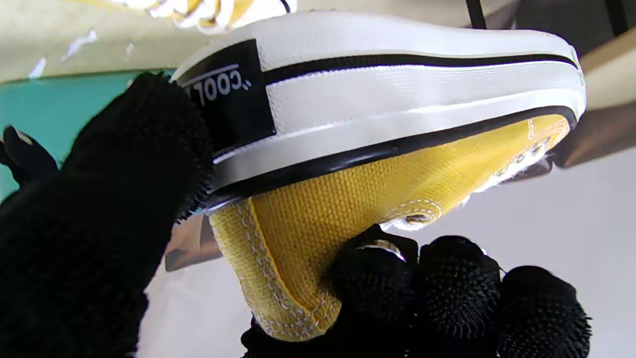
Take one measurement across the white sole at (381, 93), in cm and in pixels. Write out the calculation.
Actual size ≈ 3.5 cm
Endpoints: (363, 14), (396, 154)
Size in pixels = √((396 - 363)² + (154 - 14)²) = 144 px
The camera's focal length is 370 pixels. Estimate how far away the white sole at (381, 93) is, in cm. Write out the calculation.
Depth = focal length × actual size / size in pixels = 370 × 3.5 / 144 = 9.0 cm
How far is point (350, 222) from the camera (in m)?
0.096
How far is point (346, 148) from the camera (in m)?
0.089
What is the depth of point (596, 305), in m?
0.422
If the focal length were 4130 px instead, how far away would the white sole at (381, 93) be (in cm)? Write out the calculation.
Depth = focal length × actual size / size in pixels = 4130 × 3.5 / 144 = 100.4 cm
